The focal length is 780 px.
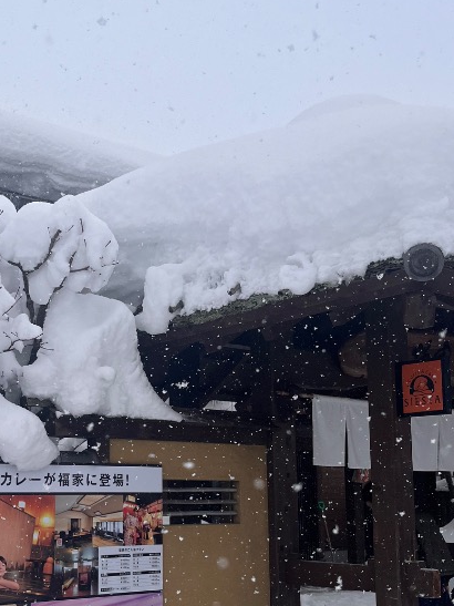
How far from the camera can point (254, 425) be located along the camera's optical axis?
23.4 ft

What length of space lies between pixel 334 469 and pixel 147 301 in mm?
12194

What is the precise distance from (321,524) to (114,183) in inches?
466

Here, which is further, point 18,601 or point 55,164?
point 55,164

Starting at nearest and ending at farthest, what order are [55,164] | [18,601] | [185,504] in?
1. [18,601]
2. [185,504]
3. [55,164]

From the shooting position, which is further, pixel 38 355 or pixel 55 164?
pixel 55 164

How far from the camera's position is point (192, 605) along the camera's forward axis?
21.0 feet

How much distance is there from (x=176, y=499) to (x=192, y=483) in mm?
211

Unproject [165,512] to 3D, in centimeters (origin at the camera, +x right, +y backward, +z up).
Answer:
(-51, -646, -177)

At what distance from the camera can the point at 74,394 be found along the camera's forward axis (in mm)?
5794

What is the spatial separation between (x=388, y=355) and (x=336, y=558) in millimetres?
11325

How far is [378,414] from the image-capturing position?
238 inches

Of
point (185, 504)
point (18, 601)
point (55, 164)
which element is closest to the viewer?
point (18, 601)

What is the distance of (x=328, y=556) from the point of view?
16314 mm

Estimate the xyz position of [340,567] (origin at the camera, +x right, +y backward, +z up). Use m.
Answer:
(0.92, -6.28, -2.14)

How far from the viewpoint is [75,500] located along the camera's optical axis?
5764 mm

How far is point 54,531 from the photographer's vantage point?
18.3 ft

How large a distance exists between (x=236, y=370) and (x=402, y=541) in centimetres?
226

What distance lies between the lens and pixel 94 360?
5.97m

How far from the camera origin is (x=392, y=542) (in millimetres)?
5774

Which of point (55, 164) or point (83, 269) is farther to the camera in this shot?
point (55, 164)

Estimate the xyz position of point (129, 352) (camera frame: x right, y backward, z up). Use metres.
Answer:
(-0.80, -6.37, -0.41)

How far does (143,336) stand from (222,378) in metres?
1.01
